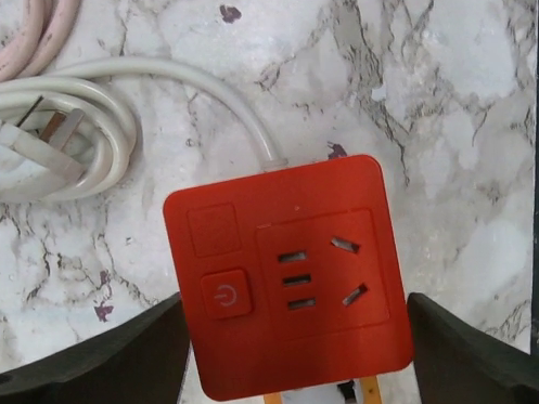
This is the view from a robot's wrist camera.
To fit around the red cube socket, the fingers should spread 6 centimetres.
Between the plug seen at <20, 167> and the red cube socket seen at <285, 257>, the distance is 12 centimetres.
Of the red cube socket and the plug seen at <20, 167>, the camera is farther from the plug.
